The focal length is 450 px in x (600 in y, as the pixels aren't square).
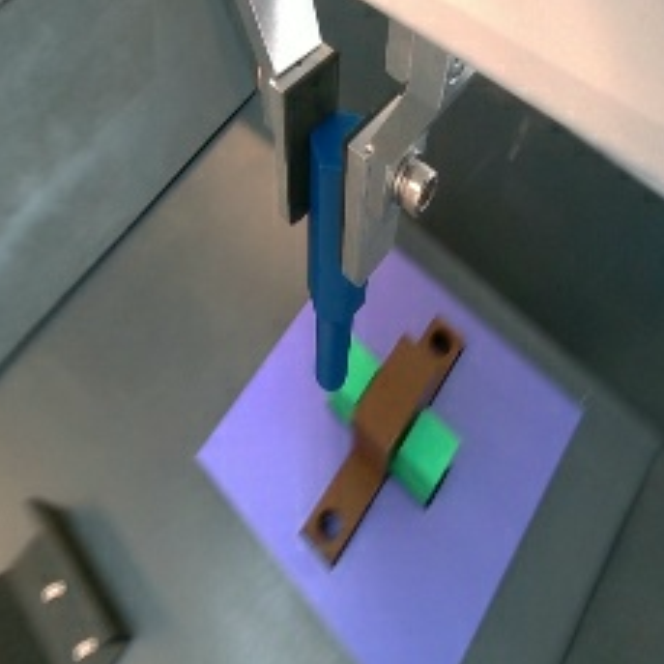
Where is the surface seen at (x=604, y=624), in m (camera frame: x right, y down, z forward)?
(0.213, 0.172, 0.365)

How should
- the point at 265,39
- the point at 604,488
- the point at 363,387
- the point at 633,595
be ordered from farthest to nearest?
the point at 604,488 > the point at 633,595 > the point at 363,387 > the point at 265,39

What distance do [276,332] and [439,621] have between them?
0.251m

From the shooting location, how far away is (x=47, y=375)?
467 millimetres

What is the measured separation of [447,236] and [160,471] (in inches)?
13.57

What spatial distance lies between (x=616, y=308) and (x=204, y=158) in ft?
1.499

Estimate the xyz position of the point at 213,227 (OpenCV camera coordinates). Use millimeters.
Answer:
(-139, -91, 519)

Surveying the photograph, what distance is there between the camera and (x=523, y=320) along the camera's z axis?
467 mm

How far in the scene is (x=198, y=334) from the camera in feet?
1.562

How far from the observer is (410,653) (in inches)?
13.02

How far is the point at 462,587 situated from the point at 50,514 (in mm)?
352

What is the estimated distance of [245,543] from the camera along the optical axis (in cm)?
40.9

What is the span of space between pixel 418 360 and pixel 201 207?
32.8 cm

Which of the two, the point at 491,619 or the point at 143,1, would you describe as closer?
the point at 491,619

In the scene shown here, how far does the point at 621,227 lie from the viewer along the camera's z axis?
1.206 ft

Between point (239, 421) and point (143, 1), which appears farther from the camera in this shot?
point (143, 1)

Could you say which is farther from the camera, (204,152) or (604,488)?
(204,152)

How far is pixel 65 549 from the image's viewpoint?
37.5 centimetres

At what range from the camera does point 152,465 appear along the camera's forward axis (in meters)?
0.434

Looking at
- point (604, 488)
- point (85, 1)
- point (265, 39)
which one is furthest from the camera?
point (85, 1)

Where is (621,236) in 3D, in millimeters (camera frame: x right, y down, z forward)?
(233, -58, 371)

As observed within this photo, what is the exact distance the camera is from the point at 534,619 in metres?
0.384

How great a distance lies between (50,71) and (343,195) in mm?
490
